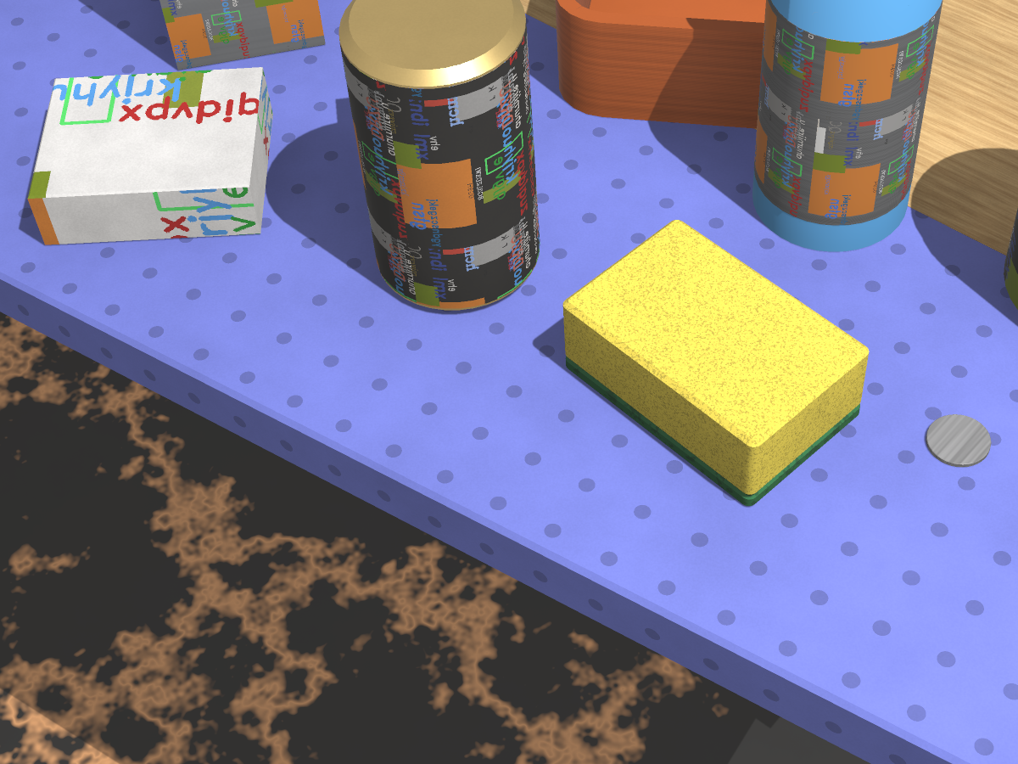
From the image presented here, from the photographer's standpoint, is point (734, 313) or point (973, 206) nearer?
point (734, 313)

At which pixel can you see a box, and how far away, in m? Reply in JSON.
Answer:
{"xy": [153, 156], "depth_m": 0.703}

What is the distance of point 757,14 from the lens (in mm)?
777

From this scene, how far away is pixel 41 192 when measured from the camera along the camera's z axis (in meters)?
0.693

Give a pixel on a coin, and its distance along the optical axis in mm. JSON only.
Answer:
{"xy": [958, 440], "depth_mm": 622}

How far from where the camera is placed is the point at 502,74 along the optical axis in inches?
23.42

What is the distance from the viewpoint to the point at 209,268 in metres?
0.700

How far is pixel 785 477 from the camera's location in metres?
0.617

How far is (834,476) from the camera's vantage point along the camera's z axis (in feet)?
2.025

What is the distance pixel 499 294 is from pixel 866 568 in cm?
17.9

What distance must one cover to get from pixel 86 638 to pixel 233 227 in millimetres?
735

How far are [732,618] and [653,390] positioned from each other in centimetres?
8.6

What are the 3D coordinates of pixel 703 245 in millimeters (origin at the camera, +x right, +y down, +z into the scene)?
(72, -51, 641)

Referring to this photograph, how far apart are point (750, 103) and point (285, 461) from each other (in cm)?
81.0

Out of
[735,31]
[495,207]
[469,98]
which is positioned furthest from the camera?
[735,31]

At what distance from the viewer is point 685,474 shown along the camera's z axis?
2.039 feet

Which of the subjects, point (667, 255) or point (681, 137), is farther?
point (681, 137)

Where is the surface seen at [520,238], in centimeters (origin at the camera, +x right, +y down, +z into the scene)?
(0.4, -5.5, 66.0)

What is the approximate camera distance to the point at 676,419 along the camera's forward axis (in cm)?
61.2
